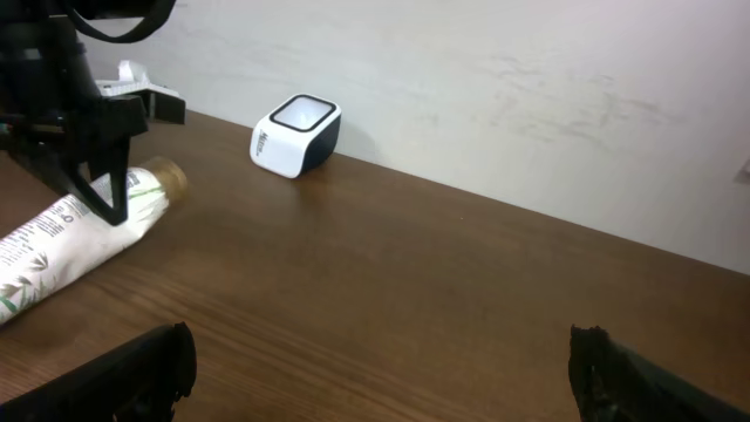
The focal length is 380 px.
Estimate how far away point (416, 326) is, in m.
0.337
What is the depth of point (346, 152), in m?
0.646
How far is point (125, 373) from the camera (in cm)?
7.4
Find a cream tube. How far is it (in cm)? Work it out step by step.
Pixel: (59, 246)
Opposite edges: (60, 199), (100, 262)
Size in the image = sqrt((100 - 60)^2 + (262 - 199)^2) = 75 px
Actual size: about 5.8 cm
Distance from the camera = focal length * actual size / size in the image = 380 * 5.8 / 75 = 29.4 cm
